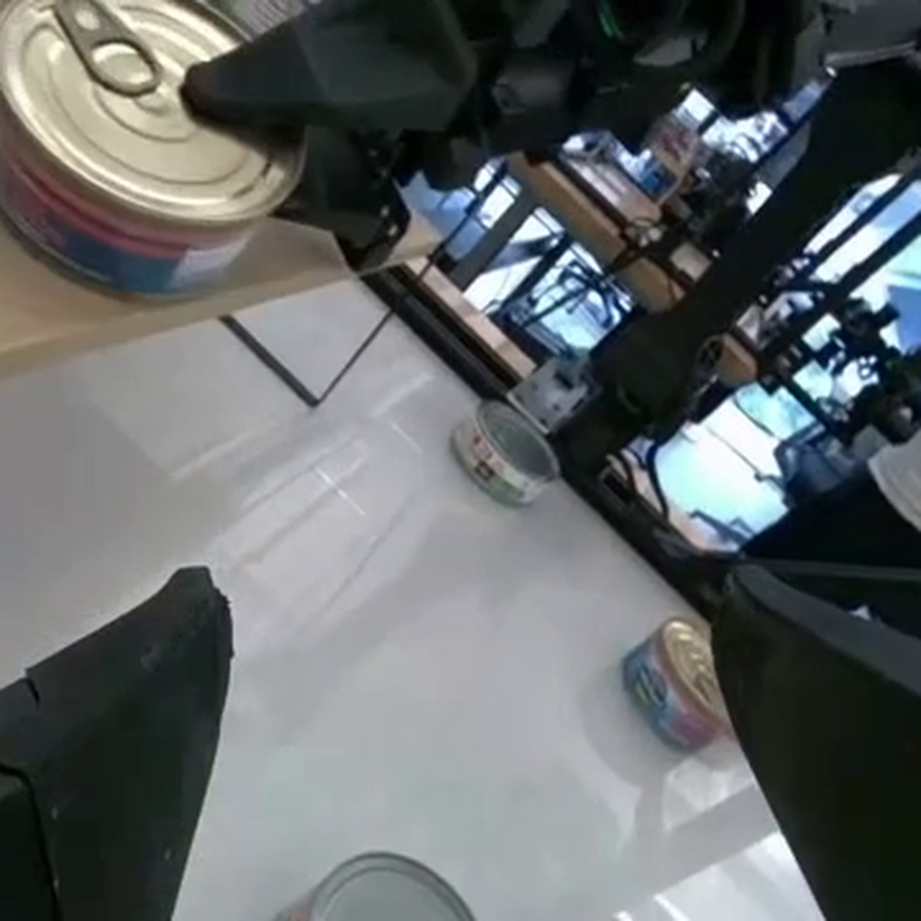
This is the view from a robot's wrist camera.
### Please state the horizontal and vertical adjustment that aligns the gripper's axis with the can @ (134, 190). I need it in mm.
78 millimeters left, then 50 millimeters up

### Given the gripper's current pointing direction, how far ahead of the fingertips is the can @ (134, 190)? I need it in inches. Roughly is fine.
5 inches

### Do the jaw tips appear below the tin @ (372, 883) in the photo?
no

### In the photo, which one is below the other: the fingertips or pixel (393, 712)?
pixel (393, 712)

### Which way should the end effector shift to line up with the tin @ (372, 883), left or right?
left

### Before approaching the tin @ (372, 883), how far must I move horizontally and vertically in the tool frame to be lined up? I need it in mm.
19 millimeters left, then 197 millimeters down

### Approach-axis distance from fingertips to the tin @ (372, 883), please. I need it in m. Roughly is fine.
0.14 meters

